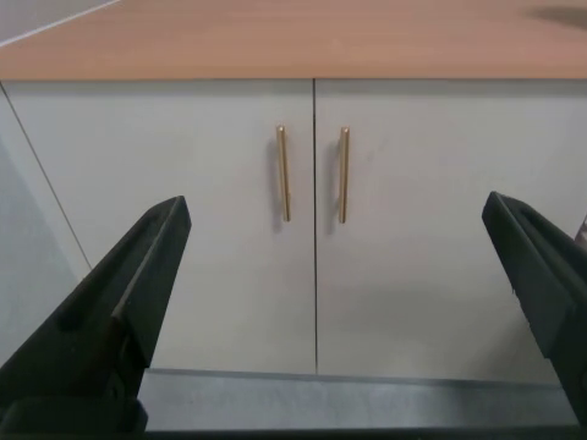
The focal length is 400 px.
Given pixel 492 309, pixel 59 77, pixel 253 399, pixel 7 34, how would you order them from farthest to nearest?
pixel 253 399 > pixel 492 309 > pixel 7 34 > pixel 59 77

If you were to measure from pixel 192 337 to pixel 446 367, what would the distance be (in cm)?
50.9

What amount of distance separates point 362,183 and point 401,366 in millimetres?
452

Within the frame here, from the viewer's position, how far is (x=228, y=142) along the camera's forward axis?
513 millimetres

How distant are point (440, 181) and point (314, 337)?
0.394m

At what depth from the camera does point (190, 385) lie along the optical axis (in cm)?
93.6

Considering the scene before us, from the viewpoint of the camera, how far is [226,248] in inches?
24.81

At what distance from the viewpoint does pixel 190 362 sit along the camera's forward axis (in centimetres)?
83.5

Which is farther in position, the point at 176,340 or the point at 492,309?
the point at 176,340

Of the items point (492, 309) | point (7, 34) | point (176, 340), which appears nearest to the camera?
point (7, 34)

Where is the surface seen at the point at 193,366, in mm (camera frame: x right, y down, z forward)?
(-208, 306, 845)

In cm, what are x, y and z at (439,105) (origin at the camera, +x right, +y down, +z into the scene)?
(17.0, -13.3, 46.0)

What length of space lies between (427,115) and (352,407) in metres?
0.684

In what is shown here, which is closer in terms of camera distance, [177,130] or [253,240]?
[177,130]

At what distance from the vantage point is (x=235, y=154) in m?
0.523

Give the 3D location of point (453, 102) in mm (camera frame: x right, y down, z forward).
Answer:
(184, -136, 455)

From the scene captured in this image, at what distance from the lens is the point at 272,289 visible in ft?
2.234

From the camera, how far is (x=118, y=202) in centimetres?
59.0

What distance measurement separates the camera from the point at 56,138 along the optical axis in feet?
1.752

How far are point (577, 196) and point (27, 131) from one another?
72.9cm

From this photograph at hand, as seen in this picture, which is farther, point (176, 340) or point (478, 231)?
point (176, 340)

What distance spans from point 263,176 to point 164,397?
650mm

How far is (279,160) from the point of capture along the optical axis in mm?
485
